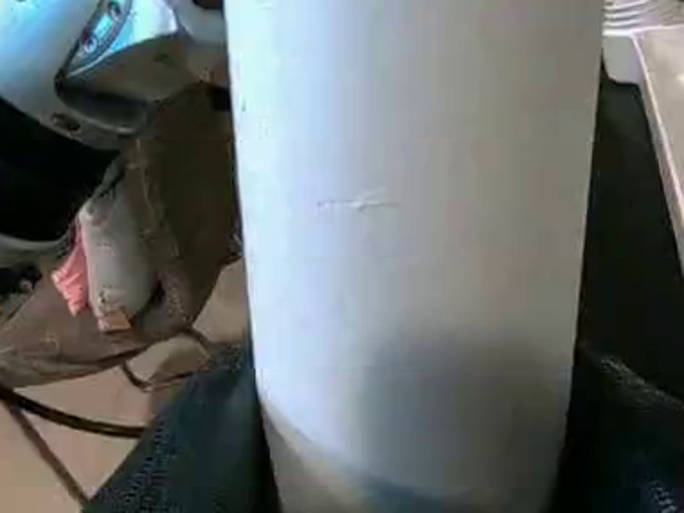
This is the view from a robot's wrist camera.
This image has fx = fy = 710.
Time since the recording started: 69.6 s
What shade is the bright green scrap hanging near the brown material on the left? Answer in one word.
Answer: Pink
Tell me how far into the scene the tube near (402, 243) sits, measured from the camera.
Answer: About 6.7 cm.
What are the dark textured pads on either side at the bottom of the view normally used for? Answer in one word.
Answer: Gripping
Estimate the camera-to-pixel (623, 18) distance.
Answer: About 51.1 cm.
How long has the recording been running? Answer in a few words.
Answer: 69.6 seconds
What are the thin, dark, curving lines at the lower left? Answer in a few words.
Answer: Cables or cords
